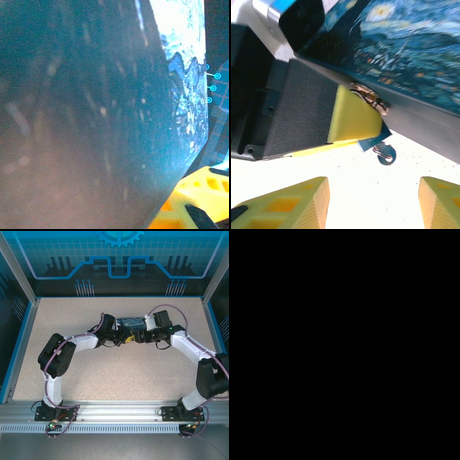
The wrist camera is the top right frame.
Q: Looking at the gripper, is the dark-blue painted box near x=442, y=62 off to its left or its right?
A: Right.
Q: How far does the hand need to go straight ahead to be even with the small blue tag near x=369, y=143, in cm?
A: 3.9 centimeters.
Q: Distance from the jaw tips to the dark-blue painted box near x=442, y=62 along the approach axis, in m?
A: 0.035 meters.
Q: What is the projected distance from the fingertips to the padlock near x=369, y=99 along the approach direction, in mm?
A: 51 millimeters.
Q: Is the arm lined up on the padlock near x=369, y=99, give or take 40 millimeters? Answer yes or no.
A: Yes.
